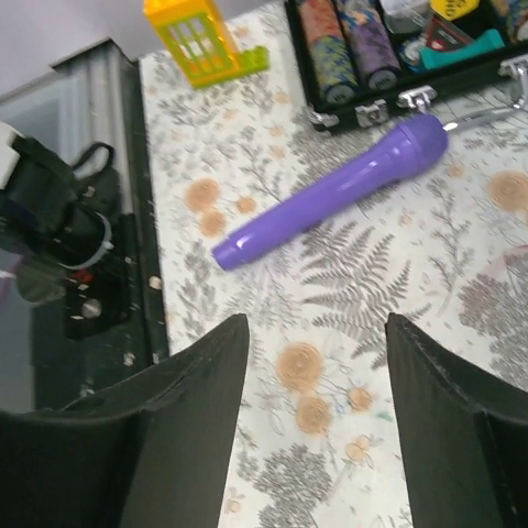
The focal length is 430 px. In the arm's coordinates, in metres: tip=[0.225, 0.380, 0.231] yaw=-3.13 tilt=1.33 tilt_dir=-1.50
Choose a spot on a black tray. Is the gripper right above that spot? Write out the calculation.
Black tray: pixel (372, 107)
Going straight down, the gripper lands at: (382, 409)
Offset right in the image ≈ 0.011 m (measured in the arm's xy plane; from this camera angle, the point appears left of the landing spot)
Offset up in the image ≈ 0.266 m
Image right, in the arm's axes = (cos(yaw), sin(yaw)) = (cos(-3.13), sin(-3.13)) = (-1.000, -0.012)
Image up, in the arm's axes = (-sin(yaw), cos(yaw)) = (0.012, -1.000)
Move = offset right × image right + offset up × image up = 0.011 × (-1.000, -0.012) + 0.266 × (0.012, -1.000) = (-0.008, -0.266) m
Target = tip + move = (0.225, 0.380) + (-0.008, -0.266) = (0.217, 0.114) m
Distance to move = √((-0.008)² + (-0.266)²) = 0.266 m
Lined up (within 0.02 m)? 0.266 ≥ 0.02, so no
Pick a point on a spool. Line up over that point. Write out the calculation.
Spool: pixel (336, 76)
Going straight down, the gripper lands at: (382, 409)
Offset right in the image ≈ -0.020 m
Offset up in the image ≈ 0.298 m
Image right, in the arm's axes = (cos(yaw), sin(yaw)) = (cos(-3.13), sin(-3.13)) = (-1.000, -0.012)
Image up, in the arm's axes = (-sin(yaw), cos(yaw)) = (0.012, -1.000)
Move = offset right × image right + offset up × image up = -0.020 × (-1.000, -0.012) + 0.298 × (0.012, -1.000) = (0.024, -0.298) m
Target = tip + move = (0.225, 0.380) + (0.024, -0.298) = (0.249, 0.082) m
Distance to move = √(0.024² + (-0.298)²) = 0.299 m
Lined up before the move (within 0.02 m)? 0.299 ≥ 0.02, so no
